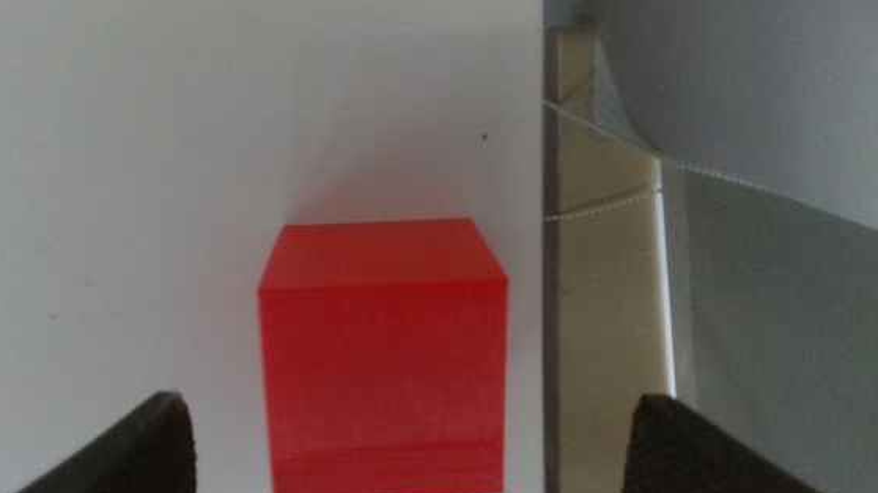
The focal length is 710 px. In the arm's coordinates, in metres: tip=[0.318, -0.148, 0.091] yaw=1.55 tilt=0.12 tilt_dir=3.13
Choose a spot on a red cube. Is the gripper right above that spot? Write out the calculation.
Red cube: at (383, 358)
Spot straight below the gripper: (407, 378)
Error right in the image ≈ -0.005 m
Error up in the image ≈ 0.005 m
Image right, in the arm's axes = (cos(yaw), sin(yaw)) = (cos(1.55), sin(1.55)) = (0.021, 1.000)
Image up, in the arm's axes = (-sin(yaw), cos(yaw)) = (-1.000, 0.021)
Move = error right * image right + error up * image up = -0.005 * (0.021, 1.000) + 0.005 * (-1.000, 0.021) = (-0.005, -0.005) m
Goal = tip + move = (0.318, -0.148) + (-0.005, -0.005) = (0.313, -0.153) m
Distance to move = sqrt((-0.005)^2 + (-0.005)^2) = 0.007 m
Lined up (within 0.02 m)? 0.007 < 0.02, so yes
